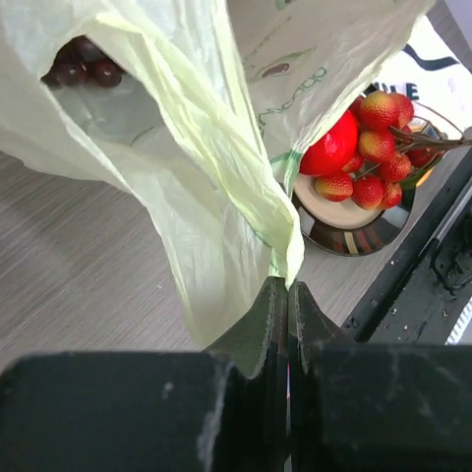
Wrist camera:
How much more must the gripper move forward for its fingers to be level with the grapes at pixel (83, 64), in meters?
0.211 meters.
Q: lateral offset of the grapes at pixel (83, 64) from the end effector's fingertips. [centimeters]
15.8 centimeters to the left.
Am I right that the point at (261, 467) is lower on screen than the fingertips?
Yes.
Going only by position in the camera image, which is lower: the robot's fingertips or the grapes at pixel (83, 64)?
The robot's fingertips.
